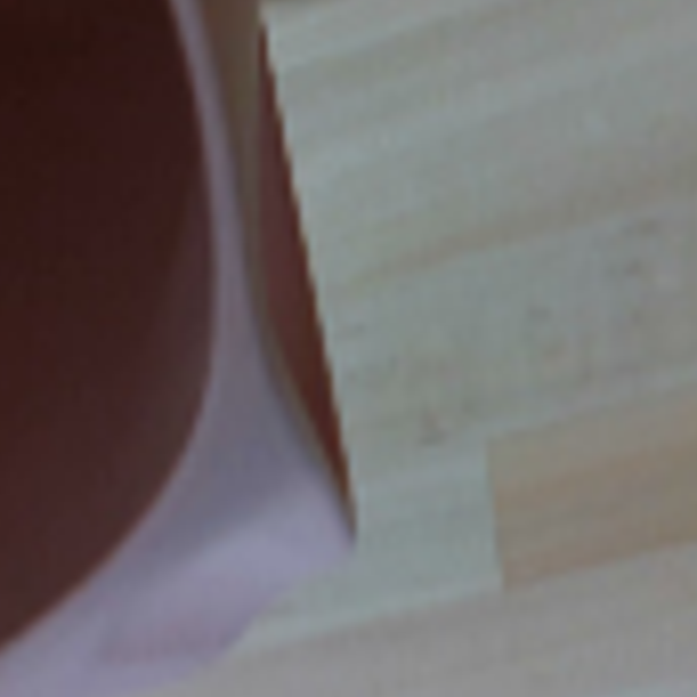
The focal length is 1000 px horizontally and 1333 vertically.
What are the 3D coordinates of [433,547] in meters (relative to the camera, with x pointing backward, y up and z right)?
(-0.234, -0.035, 0.020)

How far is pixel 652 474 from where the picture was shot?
22.7cm

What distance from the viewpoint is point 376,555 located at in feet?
0.769

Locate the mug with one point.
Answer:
(20, 287)

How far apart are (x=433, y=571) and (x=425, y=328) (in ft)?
0.167

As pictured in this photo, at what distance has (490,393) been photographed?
216mm

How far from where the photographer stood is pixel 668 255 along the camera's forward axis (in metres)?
0.203

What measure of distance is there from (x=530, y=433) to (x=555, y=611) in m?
0.042

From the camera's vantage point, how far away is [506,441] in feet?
0.727

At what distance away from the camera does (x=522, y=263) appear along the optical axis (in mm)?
203

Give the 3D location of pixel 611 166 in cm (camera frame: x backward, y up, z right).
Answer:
(-19.4, 2.6, 5.1)

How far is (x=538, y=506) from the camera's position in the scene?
0.230 metres

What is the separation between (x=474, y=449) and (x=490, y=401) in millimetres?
10

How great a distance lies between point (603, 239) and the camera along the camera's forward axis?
20.1cm
